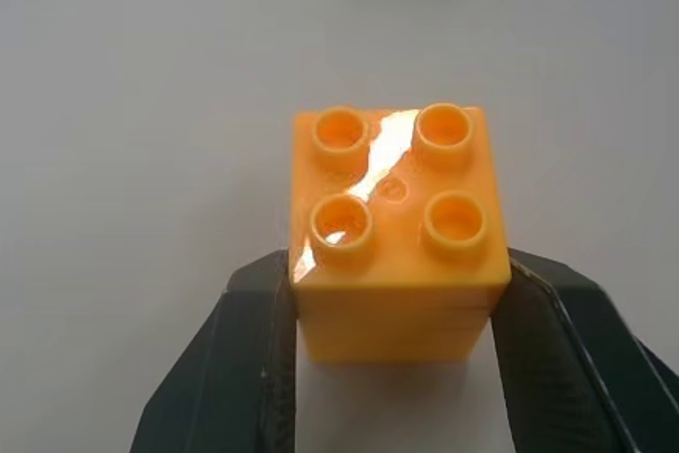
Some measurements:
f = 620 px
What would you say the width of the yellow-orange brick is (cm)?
3.1 cm
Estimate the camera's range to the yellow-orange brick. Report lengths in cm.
8.8 cm
